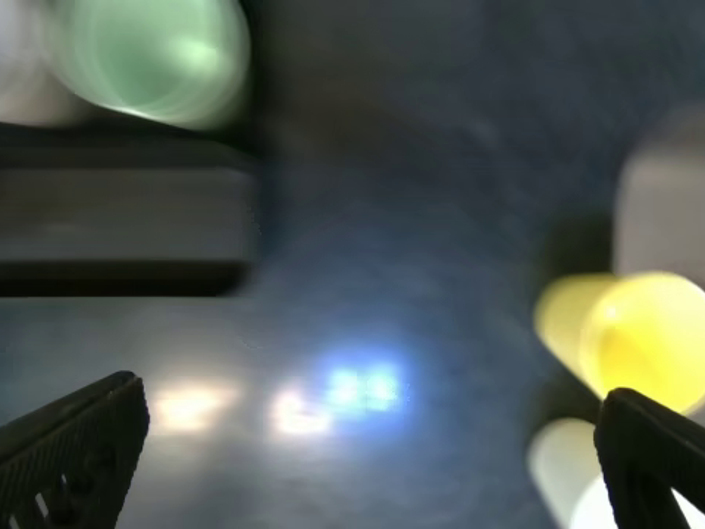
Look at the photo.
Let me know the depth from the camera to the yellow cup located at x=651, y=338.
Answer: 261 mm
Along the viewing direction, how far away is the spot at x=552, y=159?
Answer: 313 mm
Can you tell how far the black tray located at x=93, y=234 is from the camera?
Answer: 287 mm
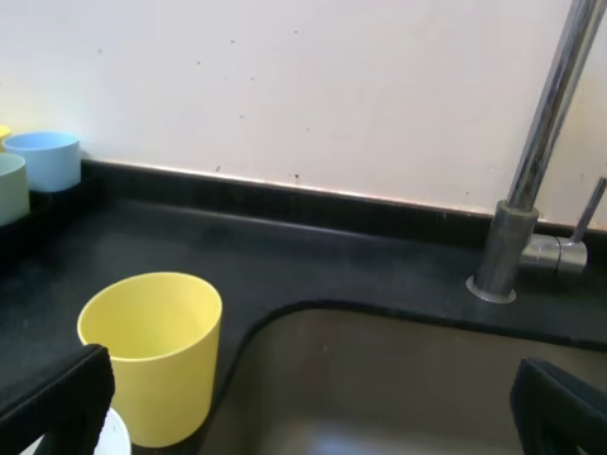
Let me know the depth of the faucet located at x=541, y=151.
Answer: 341 mm
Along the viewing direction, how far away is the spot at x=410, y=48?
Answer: 412 mm
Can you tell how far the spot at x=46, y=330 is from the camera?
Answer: 328 mm
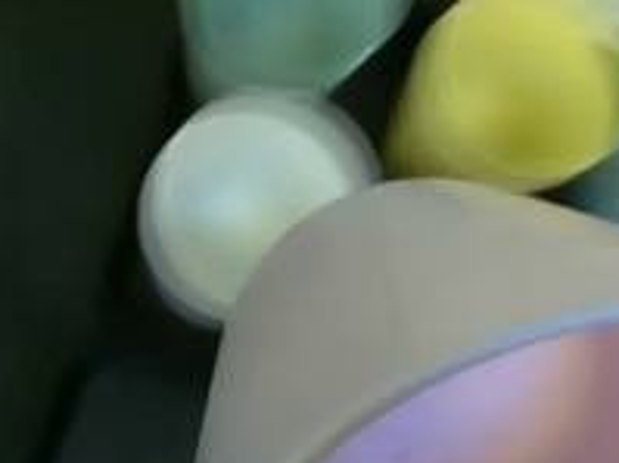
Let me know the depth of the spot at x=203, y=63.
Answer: 379 mm
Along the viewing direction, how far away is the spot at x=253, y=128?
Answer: 357 mm
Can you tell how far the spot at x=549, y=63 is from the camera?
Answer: 386 mm
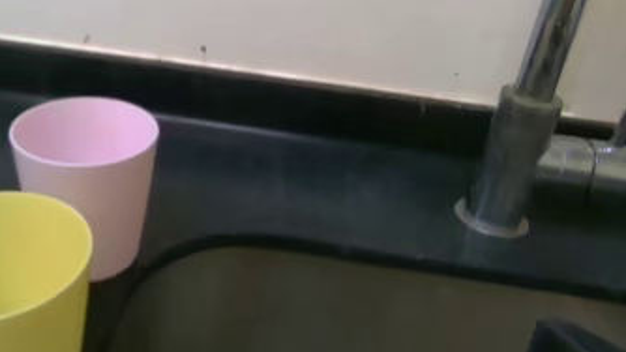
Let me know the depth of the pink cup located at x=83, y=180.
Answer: 285 mm
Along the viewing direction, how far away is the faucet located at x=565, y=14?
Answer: 363 mm
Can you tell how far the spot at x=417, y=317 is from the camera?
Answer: 358 mm
